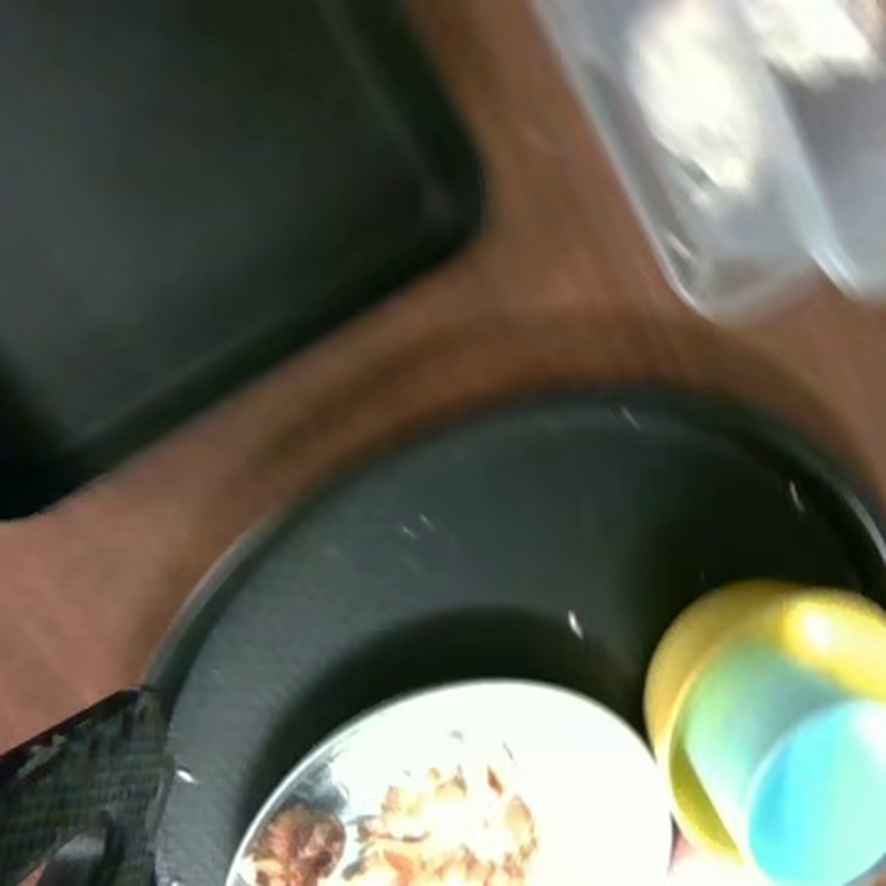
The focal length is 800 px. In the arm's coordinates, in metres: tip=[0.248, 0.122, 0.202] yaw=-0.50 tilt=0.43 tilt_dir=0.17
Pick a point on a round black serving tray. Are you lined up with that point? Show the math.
Round black serving tray: at (508, 554)
Where the gripper would land: (364, 426)
Gap right in the picture ~ 0.055 m
Gap up in the picture ~ -0.054 m
Picture right, in the arm's axes = (cos(yaw), sin(yaw)) = (cos(-0.50), sin(-0.50)) = (0.878, -0.479)
Picture up, in the arm's axes = (-sin(yaw), cos(yaw)) = (0.479, 0.878)
Move = gap right * picture right + gap up * picture up = 0.055 * (0.878, -0.479) + (-0.054) * (0.479, 0.878) = (0.022, -0.074) m
Goal = tip + move = (0.248, 0.122) + (0.022, -0.074) = (0.270, 0.048) m
Length of the move = sqrt(0.022**2 + (-0.074)**2) = 0.077 m
Lined up (within 0.02 m)? 0.077 >= 0.02, so no
